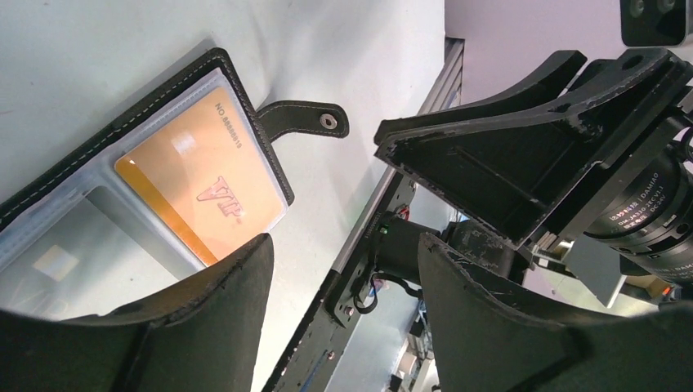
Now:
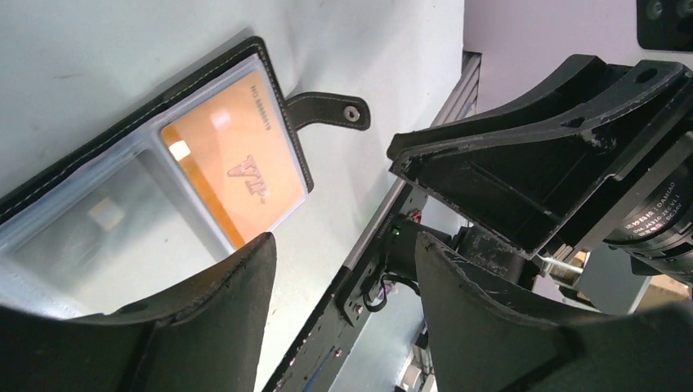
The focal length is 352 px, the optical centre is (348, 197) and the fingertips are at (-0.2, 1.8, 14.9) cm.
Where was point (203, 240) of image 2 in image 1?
[175, 273]
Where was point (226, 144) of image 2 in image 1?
[193, 169]
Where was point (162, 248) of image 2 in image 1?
[127, 288]
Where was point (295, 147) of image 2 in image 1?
[270, 161]
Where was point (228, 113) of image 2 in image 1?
[192, 136]
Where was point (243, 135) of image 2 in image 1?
[210, 157]
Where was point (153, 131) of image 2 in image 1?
[105, 165]
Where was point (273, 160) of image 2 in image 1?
[247, 178]
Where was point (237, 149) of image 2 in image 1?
[205, 172]
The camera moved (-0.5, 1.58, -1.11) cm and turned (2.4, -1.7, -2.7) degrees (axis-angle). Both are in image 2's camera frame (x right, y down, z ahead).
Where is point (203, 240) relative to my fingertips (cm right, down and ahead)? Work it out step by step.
In image 1: (175, 273)
Lens distortion: small
With the camera's turn undone = (175, 273) rotated by (-2.4, 1.7, 2.7) degrees = (183, 279)
Disparity in y = 279 - 240 = 39 px
Pixels from centre = 279 - 197 = 82 px
Depth = (focal length · move down - pixels from centre · move ahead) / disparity = (352 · 1.58 - 82 · (-1.11)) / 39 = (556.16 - (-91.02)) / 39 = 647.18 / 39 = 16.6 cm
Right of the camera = (x - centre x) · depth / focal length = (203 - 348) · 16.6 / 352 = -6.8 cm
Down from the camera = (y - centre y) · depth / focal length = (240 - 197) · 16.6 / 352 = 2.0 cm
From the fingertips = (right, down, depth) - fingertips = (-6.8, 2.0, 16.6) - (-0.2, 1.8, 14.9) = (-6.6, 0.2, 1.7) cm
Between the fingers? no
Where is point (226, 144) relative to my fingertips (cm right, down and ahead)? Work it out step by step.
In image 1: (193, 169)
Lens distortion: small
With the camera's turn undone = (193, 169) rotated by (-2.4, 1.7, 2.7) degrees = (207, 177)
Disparity in y = 177 - 144 = 33 px
Pixels from centre = 177 - 197 = -20 px
Depth = (focal length · move down - pixels from centre · move ahead) / disparity = (352 · 1.58 - (-20) · (-1.11)) / 33 = (556.16 - 22.2) / 33 = 533.96 / 33 = 16.2 cm
Right of the camera = (x - centre x) · depth / focal length = (226 - 348) · 16.2 / 352 = -5.6 cm
Down from the camera = (y - centre y) · depth / focal length = (144 - 197) · 16.2 / 352 = -2.4 cm
From the fingertips = (right, down, depth) - fingertips = (-5.6, -2.4, 16.2) - (-0.2, 1.8, 14.9) = (-5.4, -4.2, 1.3) cm
Between the fingers? no
